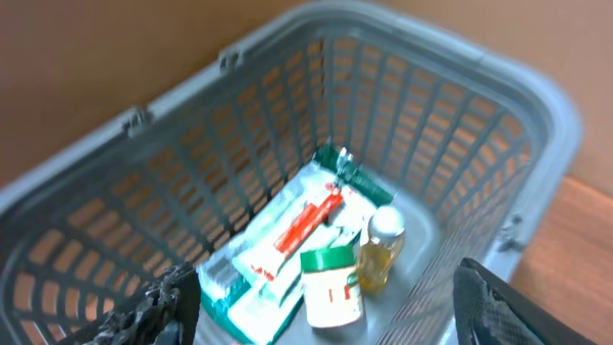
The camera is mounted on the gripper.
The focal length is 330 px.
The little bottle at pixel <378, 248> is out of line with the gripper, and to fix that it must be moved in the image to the left.
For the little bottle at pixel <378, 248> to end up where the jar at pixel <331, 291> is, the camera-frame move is 4.9 centimeters to the left, 4.4 centimeters down and 0.3 centimeters back.
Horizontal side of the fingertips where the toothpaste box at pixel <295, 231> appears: left
